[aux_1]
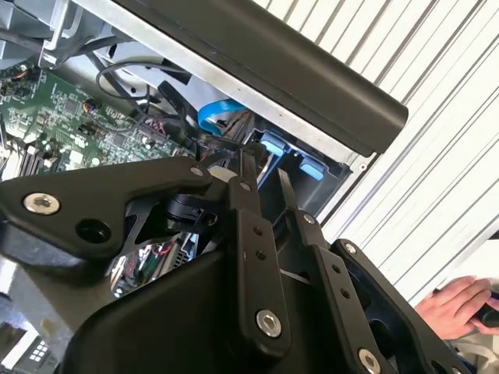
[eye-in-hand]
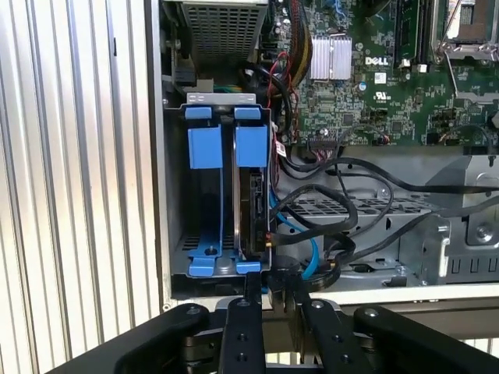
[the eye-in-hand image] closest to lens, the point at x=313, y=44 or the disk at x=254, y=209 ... The disk at x=254, y=209.
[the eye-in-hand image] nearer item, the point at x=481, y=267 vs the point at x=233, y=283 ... The point at x=233, y=283.
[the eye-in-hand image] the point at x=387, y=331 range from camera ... 9.2 cm.
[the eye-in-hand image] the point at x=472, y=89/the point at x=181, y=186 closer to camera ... The point at x=181, y=186.
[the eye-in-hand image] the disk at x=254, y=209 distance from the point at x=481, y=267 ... 24.0 cm.
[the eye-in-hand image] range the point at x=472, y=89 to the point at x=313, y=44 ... 19.4 cm.
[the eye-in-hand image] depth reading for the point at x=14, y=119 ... 32.4 cm.
